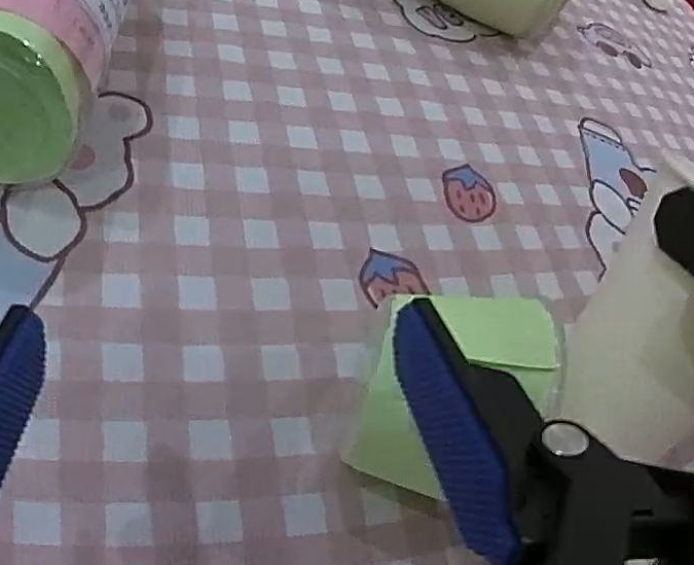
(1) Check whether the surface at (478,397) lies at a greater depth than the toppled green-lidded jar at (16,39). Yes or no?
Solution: No.
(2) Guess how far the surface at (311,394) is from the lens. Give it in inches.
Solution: ~7.5 in.
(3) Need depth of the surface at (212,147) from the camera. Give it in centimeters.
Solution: ~22.7 cm.
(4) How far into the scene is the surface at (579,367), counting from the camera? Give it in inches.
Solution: ~7.0 in.
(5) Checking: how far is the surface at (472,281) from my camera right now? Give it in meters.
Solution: ~0.239 m.
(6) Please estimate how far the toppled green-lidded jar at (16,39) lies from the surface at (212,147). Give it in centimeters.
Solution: ~9.6 cm.
